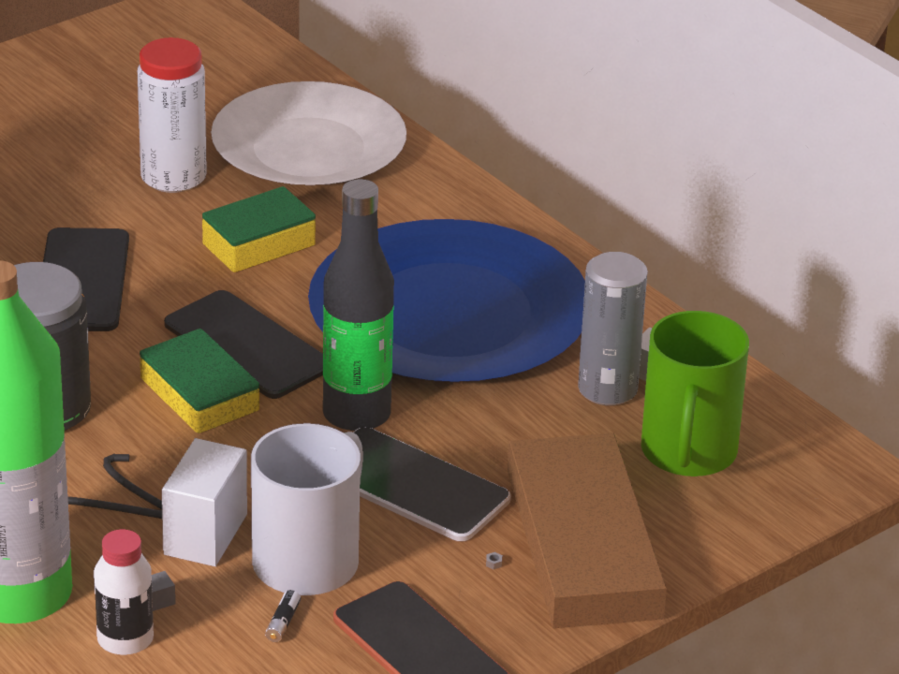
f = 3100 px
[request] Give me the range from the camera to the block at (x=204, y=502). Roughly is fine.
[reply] 250 cm
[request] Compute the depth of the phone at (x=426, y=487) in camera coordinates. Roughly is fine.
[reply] 262 cm
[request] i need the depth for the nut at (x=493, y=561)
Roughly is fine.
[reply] 255 cm
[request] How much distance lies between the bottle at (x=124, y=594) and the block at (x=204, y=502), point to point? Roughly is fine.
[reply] 12 cm
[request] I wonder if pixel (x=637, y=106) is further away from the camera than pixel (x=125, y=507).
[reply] Yes
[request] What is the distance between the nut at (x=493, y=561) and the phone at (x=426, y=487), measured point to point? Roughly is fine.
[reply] 11 cm
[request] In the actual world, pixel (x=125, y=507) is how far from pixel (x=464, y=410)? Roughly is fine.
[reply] 32 cm
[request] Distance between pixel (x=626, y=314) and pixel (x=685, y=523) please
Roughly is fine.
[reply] 20 cm
